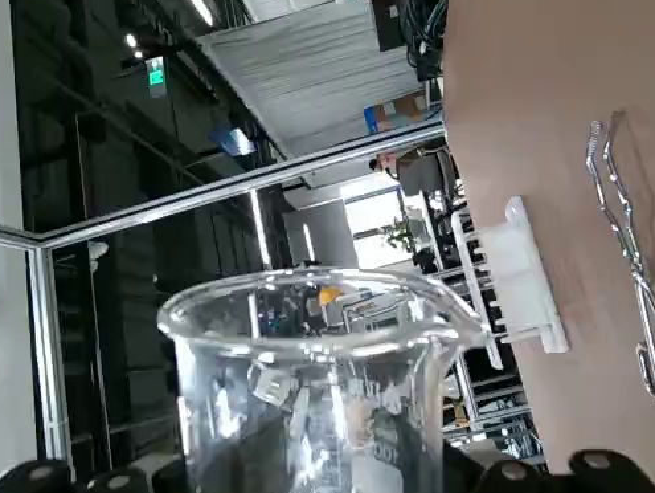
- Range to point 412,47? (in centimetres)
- approximately 106.4 centimetres
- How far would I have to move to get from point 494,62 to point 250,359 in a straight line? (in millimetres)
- approximately 644 millimetres
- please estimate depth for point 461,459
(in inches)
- approximately 4.3 inches
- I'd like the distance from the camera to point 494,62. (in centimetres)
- approximately 64.0 centimetres
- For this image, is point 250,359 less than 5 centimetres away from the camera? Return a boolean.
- false
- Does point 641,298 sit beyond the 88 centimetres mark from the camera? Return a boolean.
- false
